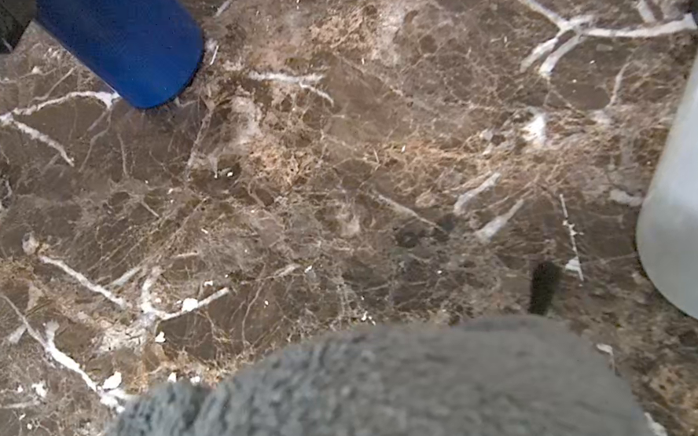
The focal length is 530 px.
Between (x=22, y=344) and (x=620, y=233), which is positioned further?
(x=22, y=344)

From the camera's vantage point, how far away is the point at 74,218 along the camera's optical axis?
319 mm

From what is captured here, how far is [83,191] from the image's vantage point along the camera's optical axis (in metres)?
0.323

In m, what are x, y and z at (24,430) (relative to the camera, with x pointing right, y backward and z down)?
(-0.186, -0.275, 0.113)

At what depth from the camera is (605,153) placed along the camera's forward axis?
227mm

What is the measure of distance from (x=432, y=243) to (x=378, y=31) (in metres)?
0.114

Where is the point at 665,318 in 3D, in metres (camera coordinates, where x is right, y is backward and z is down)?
(0.113, -0.198, 0.035)

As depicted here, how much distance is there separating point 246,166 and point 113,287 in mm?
101

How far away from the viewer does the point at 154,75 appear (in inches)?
11.70

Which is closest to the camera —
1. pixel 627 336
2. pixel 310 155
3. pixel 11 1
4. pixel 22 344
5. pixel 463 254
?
pixel 11 1

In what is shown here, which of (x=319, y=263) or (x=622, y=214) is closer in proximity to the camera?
(x=622, y=214)

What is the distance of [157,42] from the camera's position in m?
0.289

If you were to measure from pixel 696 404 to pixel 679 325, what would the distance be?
0.026 m

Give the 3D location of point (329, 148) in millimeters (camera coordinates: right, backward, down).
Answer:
(-11, -272, -32)

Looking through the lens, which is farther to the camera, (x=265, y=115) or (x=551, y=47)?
(x=265, y=115)

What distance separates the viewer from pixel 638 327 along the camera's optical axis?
0.200 meters

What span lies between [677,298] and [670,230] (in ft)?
0.110

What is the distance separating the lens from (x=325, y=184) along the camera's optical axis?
0.265 meters

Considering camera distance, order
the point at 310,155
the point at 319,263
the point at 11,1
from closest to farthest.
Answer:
the point at 11,1, the point at 319,263, the point at 310,155

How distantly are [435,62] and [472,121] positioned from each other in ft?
0.121

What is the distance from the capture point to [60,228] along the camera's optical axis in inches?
12.59

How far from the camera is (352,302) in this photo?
0.239 metres

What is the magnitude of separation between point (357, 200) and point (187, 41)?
0.469 feet
